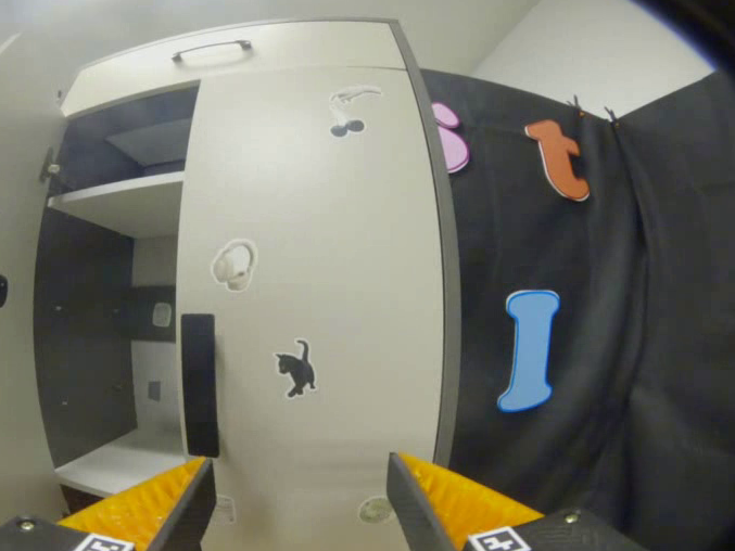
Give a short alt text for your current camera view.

Stickered cabinet beside a letter-decorated dark curtain

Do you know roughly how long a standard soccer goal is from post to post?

About 7.3 meters (24 feet)

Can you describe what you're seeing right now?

I see a pale cabinet with stickers on its door and an open section with shelves on the left, next to a dark curtain with colorful letters on it, with my orange-padded gripper fingers at the bottom.

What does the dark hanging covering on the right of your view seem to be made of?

It seems to be made of fabric.

What's the depth to the spot at pixel [151, 350]? (in centimetres)

Approximately 56.4 cm

